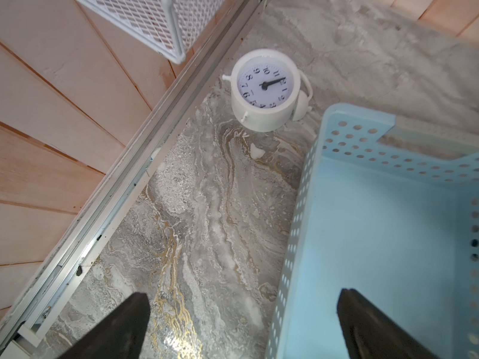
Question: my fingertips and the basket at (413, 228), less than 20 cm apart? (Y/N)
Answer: N.

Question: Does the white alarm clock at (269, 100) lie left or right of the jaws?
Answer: right

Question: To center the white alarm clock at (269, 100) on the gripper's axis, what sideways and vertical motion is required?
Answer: Shift 0.032 m to the right and 0.062 m up.

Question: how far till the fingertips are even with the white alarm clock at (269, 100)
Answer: Roughly 0.199 m ahead of the tips.

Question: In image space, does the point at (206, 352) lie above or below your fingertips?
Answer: The point at (206, 352) appears below the fingertips in the picture.

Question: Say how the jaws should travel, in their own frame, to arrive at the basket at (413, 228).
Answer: Using the gripper's own axes, the move from the fingertips to the basket at (413, 228) is 0.205 m to the right, 0.067 m down and 0.131 m forward.

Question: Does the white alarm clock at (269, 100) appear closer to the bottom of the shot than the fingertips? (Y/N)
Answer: N.

